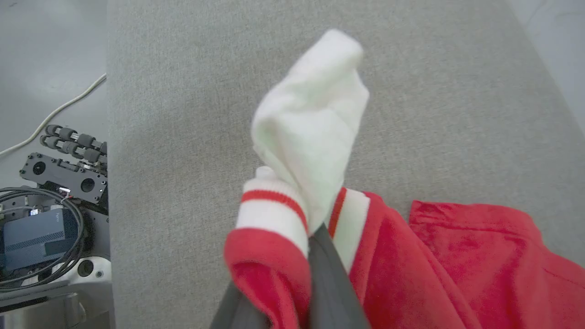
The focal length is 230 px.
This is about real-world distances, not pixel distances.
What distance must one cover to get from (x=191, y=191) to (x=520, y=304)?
24.3cm

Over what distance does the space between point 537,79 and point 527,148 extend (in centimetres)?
9.8

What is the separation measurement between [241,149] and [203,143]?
1.34 inches

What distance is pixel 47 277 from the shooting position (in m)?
0.294

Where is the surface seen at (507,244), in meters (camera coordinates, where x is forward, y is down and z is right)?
(0.149, 0.056, 0.151)

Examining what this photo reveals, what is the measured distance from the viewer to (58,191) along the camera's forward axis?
1.072 ft

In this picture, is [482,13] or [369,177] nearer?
[369,177]

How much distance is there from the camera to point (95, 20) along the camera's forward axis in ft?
1.647

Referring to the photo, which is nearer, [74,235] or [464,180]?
[464,180]

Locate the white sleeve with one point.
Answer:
(311, 123)

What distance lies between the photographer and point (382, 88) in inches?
7.91

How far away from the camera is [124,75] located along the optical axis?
8.52 inches

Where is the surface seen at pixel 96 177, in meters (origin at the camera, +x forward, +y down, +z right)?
(0.324, 0.021, -0.284)

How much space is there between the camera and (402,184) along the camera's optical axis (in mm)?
178

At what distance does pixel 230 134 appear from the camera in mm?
191

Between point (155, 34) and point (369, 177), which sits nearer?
point (369, 177)

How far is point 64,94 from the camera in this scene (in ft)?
1.477

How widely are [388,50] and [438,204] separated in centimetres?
14.9
